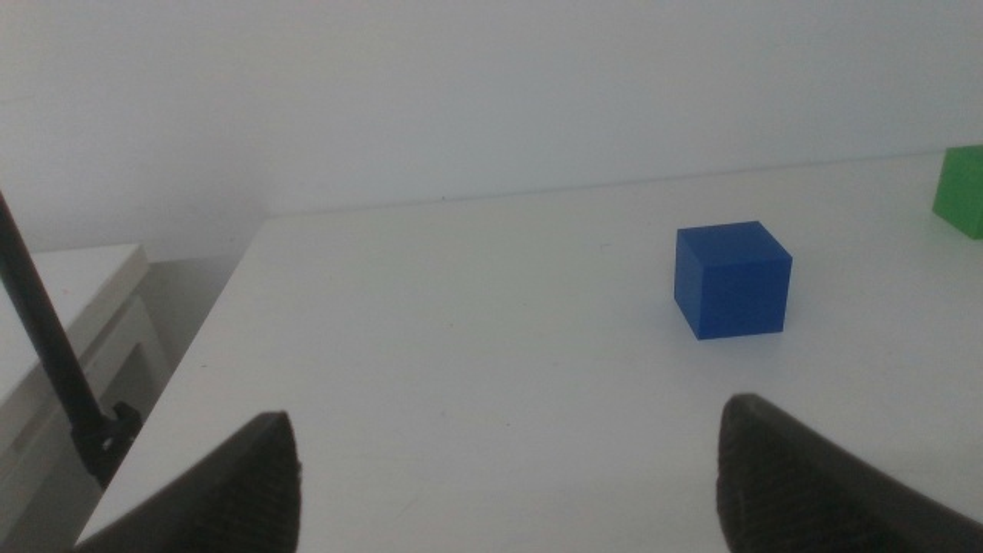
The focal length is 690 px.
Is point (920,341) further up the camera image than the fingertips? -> Yes.
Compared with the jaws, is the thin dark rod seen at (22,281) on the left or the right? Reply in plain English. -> To line up with the thin dark rod seen at (22,281), the gripper must shift left.
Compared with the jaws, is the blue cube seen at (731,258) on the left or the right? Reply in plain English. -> To line up with the blue cube seen at (731,258), the gripper must shift right.
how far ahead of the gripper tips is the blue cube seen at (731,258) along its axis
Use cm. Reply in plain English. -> For the fingertips to be even with the blue cube seen at (731,258), the arm must advance 25.7 centimetres.
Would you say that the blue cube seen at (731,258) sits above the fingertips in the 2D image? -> Yes.
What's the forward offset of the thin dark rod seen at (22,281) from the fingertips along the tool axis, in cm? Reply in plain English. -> In the pointing direction, the distance still to close between the jaws and the thin dark rod seen at (22,281) is 27.8 centimetres.
